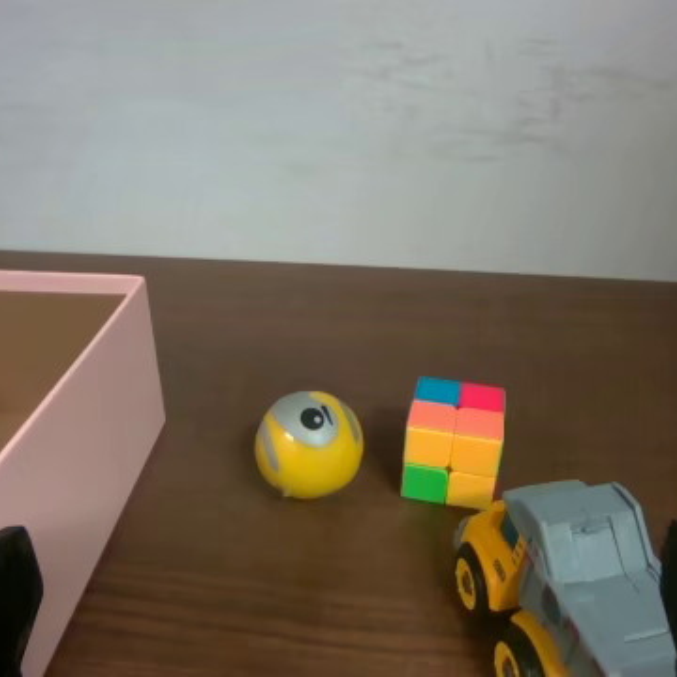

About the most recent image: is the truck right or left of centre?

right

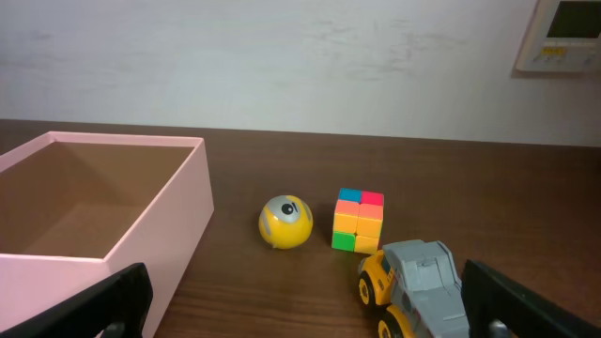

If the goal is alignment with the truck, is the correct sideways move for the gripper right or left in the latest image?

right

